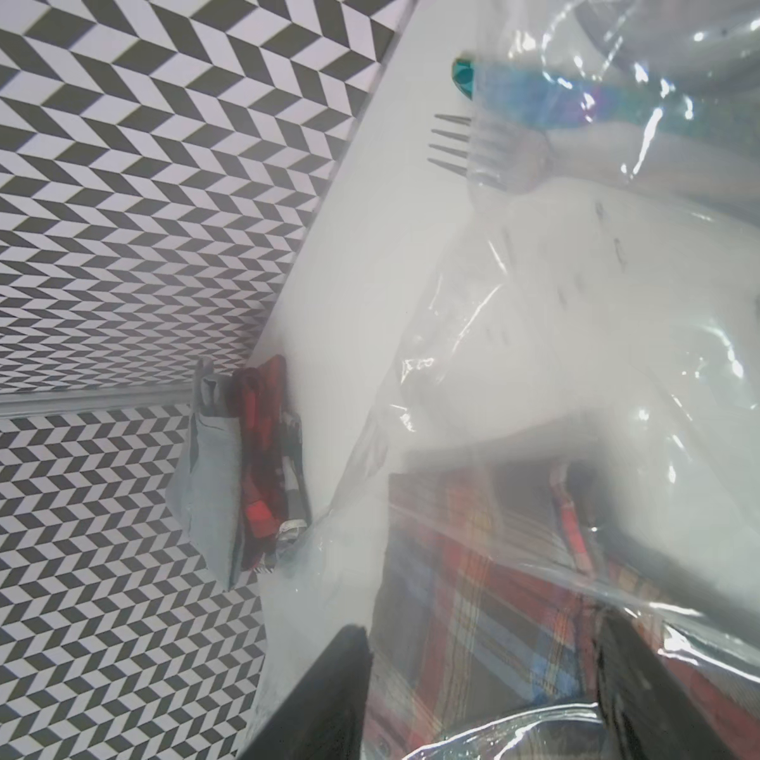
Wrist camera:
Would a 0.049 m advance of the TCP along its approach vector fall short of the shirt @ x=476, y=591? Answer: Yes.
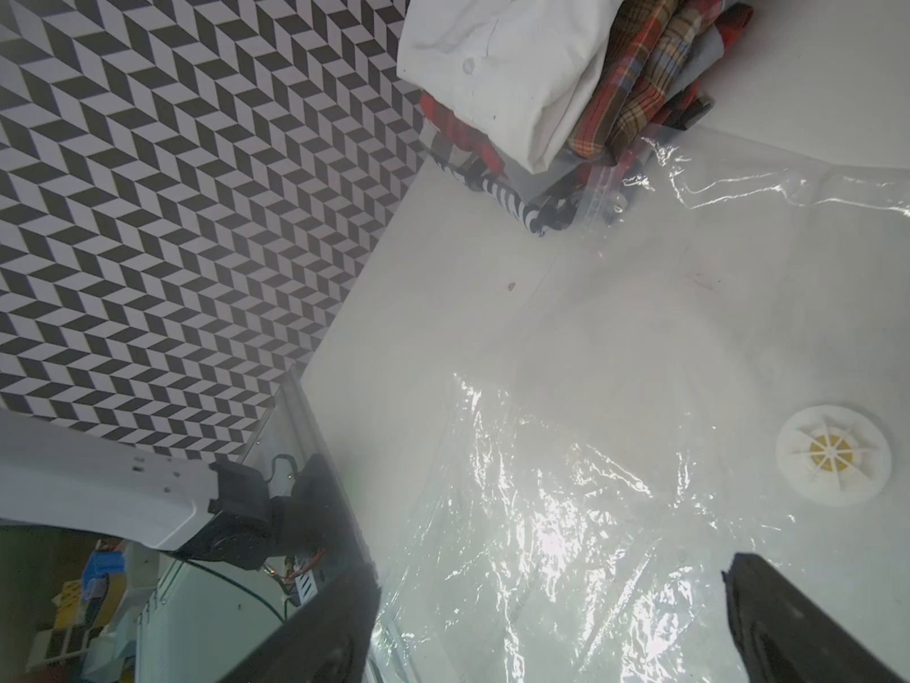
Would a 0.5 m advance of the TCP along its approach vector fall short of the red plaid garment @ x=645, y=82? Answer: No.
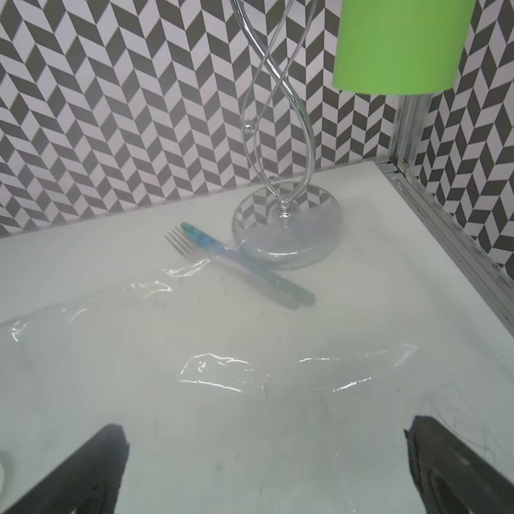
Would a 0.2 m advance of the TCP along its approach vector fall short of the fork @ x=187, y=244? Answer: Yes.
